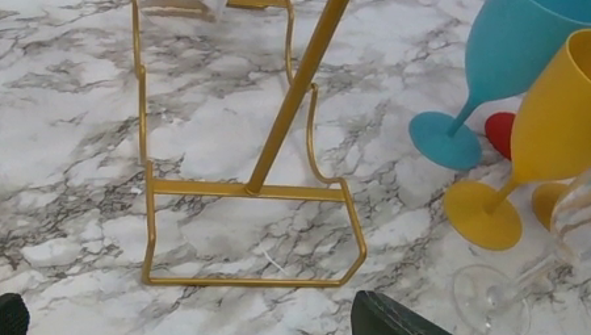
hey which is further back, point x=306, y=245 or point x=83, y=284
Probably point x=306, y=245.
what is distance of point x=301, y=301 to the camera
Its depth is about 41.5 cm.
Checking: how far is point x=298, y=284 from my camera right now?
42.1 cm, roughly.
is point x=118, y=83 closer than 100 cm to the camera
Yes
